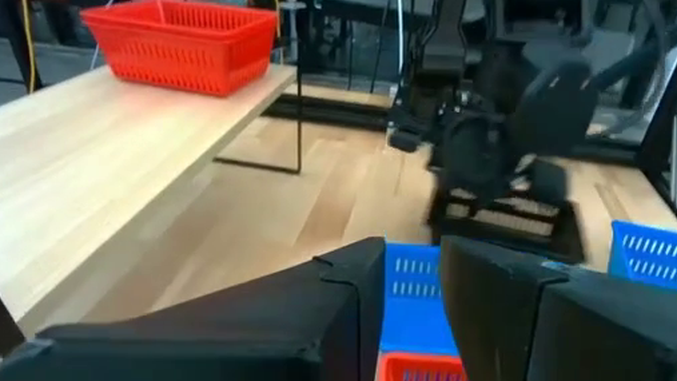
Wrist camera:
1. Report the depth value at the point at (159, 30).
Approx. 40.9 cm
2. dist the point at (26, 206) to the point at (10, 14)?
Approx. 290.9 cm
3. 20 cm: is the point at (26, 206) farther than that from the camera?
Yes
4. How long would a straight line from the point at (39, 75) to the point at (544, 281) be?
Approx. 353.4 cm
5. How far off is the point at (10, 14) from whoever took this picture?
Approx. 248.1 cm
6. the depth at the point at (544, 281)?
Approx. 6.0 cm
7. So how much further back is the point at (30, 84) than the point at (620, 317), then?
Approx. 271.4 cm
